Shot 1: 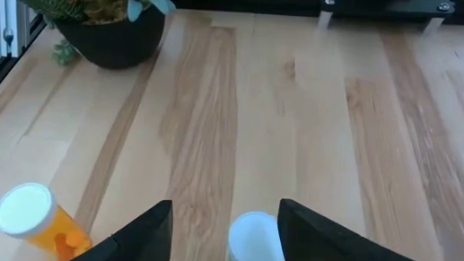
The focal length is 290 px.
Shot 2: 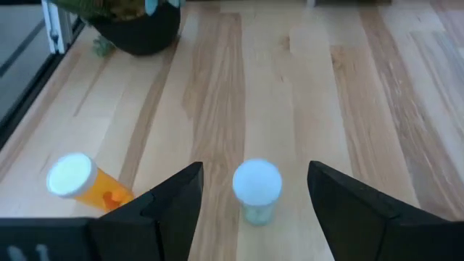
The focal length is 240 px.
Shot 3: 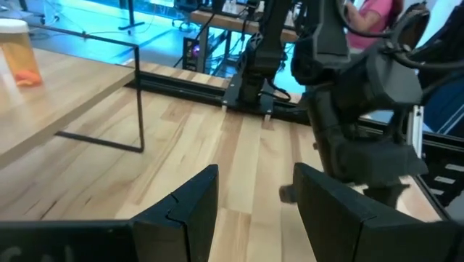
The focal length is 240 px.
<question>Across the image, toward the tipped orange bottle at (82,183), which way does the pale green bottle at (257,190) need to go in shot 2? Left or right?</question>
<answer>Left</answer>
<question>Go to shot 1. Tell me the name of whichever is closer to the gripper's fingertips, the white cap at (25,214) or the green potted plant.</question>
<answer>The white cap</answer>
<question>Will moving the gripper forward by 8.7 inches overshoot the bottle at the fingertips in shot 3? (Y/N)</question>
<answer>Y</answer>
